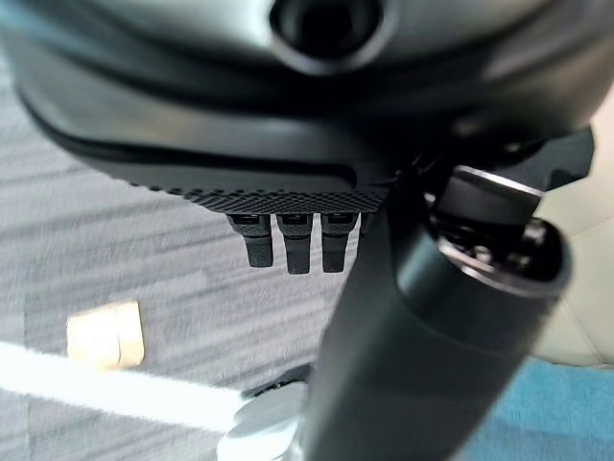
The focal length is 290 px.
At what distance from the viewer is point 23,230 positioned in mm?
599

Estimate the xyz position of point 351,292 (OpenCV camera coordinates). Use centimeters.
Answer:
(0.9, 1.4, 8.2)

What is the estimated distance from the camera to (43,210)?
0.62 m

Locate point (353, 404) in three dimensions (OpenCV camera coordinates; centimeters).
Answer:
(0.9, 4.7, 8.3)

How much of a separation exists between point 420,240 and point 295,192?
37 mm

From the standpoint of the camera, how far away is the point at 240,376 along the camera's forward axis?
1.928 ft

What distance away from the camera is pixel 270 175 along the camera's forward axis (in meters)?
0.07

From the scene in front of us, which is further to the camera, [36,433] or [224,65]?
[36,433]

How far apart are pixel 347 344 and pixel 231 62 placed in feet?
0.23

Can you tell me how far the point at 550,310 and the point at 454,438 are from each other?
4.2cm

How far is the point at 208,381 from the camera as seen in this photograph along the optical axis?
1.885ft

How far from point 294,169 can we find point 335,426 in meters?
0.08

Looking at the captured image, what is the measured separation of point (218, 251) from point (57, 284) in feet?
1.01

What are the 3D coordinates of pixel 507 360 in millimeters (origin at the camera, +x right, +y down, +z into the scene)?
(39, 25, 62)

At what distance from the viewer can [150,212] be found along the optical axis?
665 mm

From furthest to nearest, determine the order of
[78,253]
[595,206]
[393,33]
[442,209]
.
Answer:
[78,253]
[595,206]
[442,209]
[393,33]

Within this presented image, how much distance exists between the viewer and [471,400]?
0.07 meters

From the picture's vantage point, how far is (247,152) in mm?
61

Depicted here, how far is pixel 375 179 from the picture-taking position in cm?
6.9

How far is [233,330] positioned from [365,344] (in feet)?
1.95

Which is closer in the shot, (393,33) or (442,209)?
(393,33)

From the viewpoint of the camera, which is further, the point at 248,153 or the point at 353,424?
the point at 353,424

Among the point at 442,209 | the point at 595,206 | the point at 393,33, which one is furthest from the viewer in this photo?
the point at 595,206
